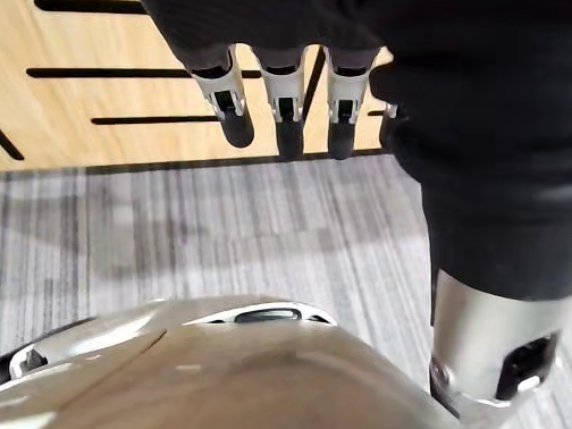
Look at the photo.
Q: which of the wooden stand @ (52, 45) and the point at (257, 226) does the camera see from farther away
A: point at (257, 226)
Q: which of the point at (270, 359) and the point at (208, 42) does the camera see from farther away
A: point at (270, 359)
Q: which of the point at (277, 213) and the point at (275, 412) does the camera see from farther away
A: point at (277, 213)
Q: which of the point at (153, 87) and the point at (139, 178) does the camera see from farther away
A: point at (139, 178)
